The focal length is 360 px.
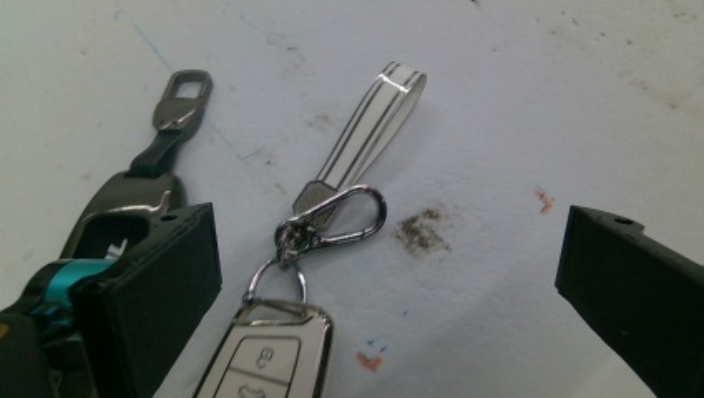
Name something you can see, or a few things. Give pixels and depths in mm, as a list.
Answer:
- white table mat (515, 100): 182 mm

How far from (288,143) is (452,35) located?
4.56 inches

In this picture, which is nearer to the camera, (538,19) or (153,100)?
(153,100)

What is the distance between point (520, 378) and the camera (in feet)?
0.40

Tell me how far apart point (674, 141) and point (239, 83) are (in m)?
0.21

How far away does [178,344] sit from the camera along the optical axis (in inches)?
2.95

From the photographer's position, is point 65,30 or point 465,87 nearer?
point 465,87

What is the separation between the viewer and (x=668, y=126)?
172 mm

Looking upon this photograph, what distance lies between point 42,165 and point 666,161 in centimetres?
29.1

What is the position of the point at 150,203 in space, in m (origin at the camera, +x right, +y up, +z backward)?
(-0.077, -0.001, -0.137)

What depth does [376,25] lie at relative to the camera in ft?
0.69

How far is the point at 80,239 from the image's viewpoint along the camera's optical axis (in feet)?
0.43

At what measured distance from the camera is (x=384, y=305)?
136mm

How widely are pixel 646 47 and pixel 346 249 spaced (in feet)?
0.67

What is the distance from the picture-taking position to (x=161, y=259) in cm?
7.0

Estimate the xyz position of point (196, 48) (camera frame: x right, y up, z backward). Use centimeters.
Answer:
(-8.9, 8.6, -20.5)

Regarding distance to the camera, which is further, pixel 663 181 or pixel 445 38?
pixel 445 38

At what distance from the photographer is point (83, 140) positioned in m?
0.18
